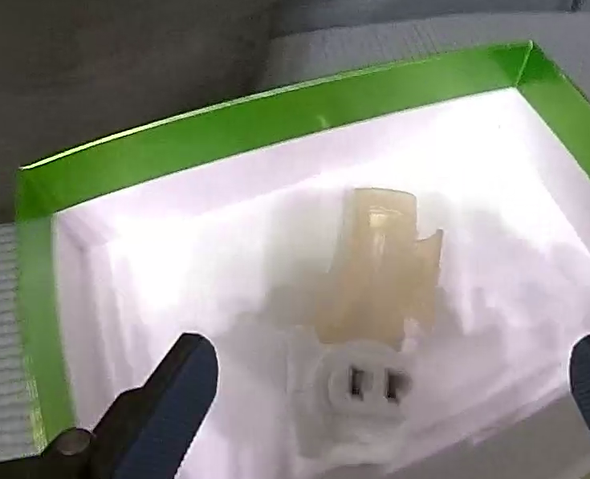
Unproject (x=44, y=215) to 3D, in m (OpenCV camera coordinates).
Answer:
(-0.108, -0.008, 0.191)

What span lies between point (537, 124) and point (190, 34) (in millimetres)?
179

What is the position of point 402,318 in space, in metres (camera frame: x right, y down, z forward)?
(0.044, 0.033, 0.198)

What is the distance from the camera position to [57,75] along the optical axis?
0.623ft

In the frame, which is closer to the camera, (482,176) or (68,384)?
(68,384)

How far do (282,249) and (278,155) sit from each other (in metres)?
0.04

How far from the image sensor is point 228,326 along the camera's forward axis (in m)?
0.21

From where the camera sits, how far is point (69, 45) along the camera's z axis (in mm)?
187

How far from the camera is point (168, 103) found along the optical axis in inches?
7.66

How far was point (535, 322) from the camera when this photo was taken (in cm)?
20.7

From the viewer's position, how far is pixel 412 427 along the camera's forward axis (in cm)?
18.6

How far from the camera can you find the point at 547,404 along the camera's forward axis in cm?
18.5

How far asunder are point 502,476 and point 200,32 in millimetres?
219

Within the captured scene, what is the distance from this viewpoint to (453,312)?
0.21 meters

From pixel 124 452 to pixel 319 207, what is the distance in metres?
0.17

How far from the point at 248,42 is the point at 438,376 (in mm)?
160

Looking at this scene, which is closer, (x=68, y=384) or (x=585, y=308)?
(x=68, y=384)

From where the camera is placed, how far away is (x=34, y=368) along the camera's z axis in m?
0.14

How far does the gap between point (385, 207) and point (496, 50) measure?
0.303ft

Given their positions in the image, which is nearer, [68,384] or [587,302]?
[68,384]

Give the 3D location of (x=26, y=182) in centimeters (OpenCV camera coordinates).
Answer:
(-11.1, -2.1, 17.8)
